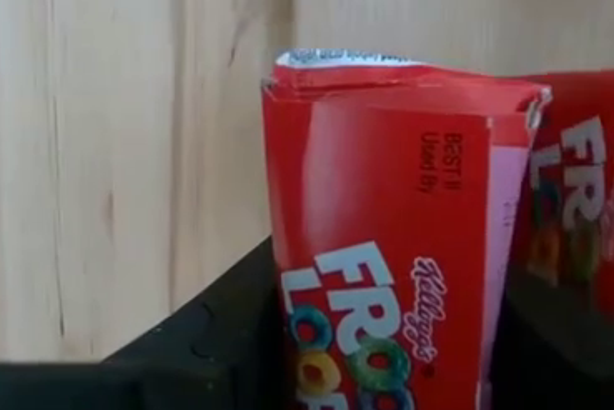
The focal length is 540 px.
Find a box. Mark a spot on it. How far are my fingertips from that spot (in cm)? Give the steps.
Where the fingertips would meet: at (362, 255), depth: about 10.9 cm
Box: at (398, 135), depth: about 6.4 cm
Forward = object depth - fingertip depth = 6.4 - 10.9 = -4.5 cm
Right of the fingertips: about 0.0 cm
Down from the fingertips: about -2.2 cm
Straight-line distance = sqrt(forward^2 + right^2 + down^2) = sqrt((-4.5)^2 + 0.0^2 + (-2.2)^2) = 5.0 cm
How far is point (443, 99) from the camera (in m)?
0.064
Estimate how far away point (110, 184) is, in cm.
20.8
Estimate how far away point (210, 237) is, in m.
0.214
